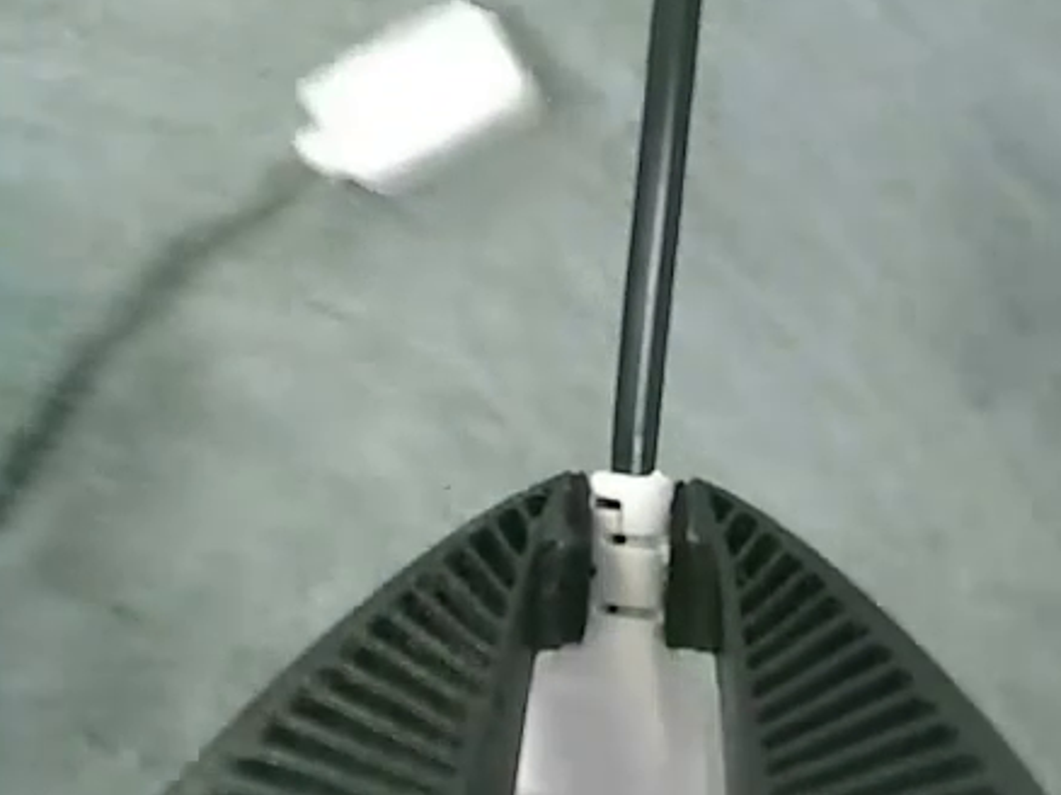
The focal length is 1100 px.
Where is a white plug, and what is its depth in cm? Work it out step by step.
Position in the image: (437, 81)
Edge pixels: (301, 158), (511, 47)
Apparent size = sqrt((511 - 301)^2 + (158 - 47)^2) = 238 px
Real size ≈ 6.4 cm
Depth = focal length * real size / apparent size = 1100 * 6.4 / 238 = 29.6 cm
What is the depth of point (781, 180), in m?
0.303
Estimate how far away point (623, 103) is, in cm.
30.2
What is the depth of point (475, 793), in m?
0.086
